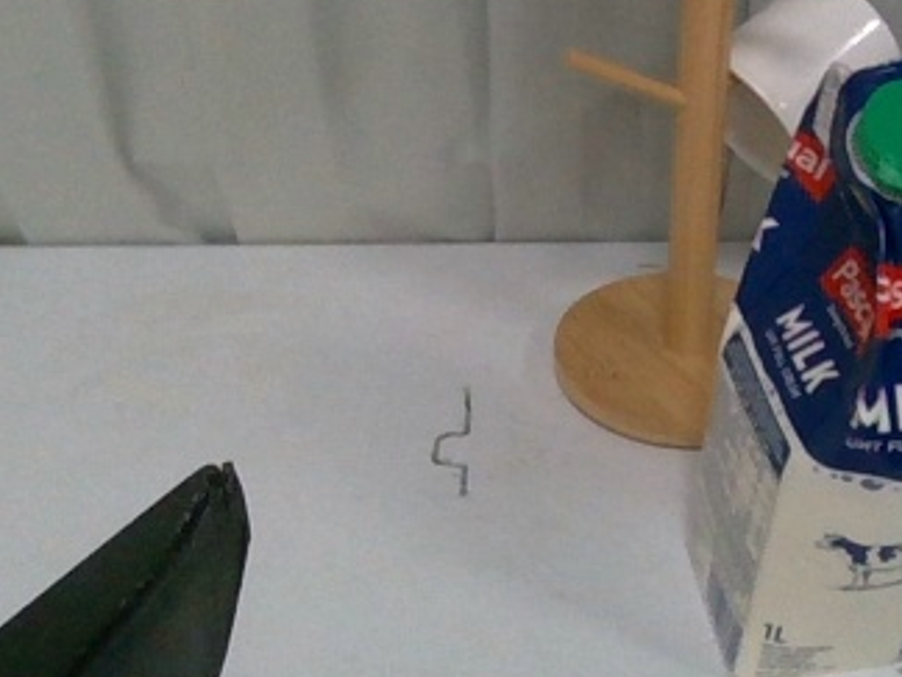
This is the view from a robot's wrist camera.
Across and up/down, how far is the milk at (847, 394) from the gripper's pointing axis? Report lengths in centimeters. 6.5 to the right, 12.0 down
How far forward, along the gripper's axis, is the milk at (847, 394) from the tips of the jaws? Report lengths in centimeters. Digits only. 16.7
